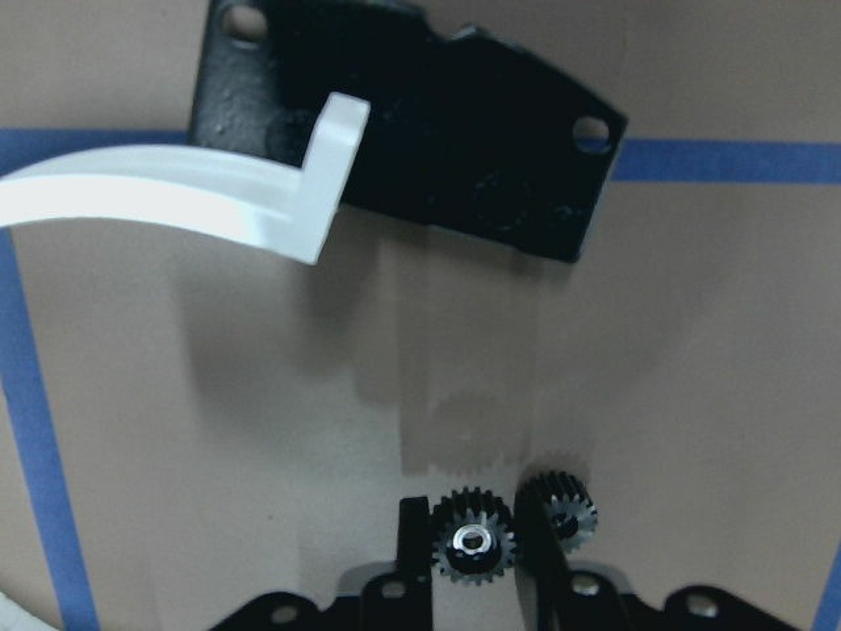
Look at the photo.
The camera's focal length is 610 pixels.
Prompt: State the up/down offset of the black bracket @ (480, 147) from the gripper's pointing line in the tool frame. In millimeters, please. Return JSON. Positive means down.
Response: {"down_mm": -97}

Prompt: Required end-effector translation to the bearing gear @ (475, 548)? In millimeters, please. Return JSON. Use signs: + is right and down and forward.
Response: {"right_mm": 1, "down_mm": 0, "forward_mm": -6}

